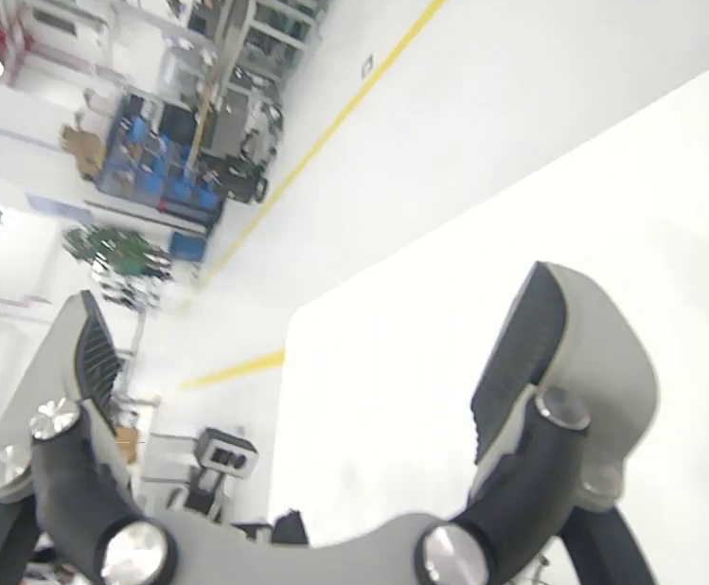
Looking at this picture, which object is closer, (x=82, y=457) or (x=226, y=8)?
(x=82, y=457)

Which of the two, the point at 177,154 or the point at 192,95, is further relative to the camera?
the point at 177,154

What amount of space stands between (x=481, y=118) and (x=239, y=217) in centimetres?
352.7

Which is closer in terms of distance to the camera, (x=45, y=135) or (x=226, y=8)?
(x=226, y=8)

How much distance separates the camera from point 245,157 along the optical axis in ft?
14.66

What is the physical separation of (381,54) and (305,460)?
2.47 metres

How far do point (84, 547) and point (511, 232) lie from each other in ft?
1.43

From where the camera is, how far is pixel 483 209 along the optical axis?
1.583ft

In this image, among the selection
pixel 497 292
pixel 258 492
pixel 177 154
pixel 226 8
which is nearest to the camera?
pixel 497 292

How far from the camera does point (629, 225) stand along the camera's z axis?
0.34m

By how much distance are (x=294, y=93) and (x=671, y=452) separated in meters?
4.31

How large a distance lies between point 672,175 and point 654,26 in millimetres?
1131

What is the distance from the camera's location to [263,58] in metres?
4.17

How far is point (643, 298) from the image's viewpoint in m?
0.33

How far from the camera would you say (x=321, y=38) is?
360.6cm

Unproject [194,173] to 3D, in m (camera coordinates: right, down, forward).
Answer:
(-1.902, -1.406, 4.671)

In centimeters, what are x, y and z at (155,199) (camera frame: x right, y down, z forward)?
(-248.6, -116.3, 488.1)

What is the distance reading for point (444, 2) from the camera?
2035 mm

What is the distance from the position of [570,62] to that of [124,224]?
210.29 inches

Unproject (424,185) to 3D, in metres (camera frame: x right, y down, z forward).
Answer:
(0.282, -0.460, 1.801)

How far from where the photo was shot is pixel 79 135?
430.6 centimetres

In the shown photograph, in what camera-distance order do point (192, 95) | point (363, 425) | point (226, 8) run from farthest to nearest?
point (192, 95)
point (226, 8)
point (363, 425)

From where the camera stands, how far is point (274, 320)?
2939 mm
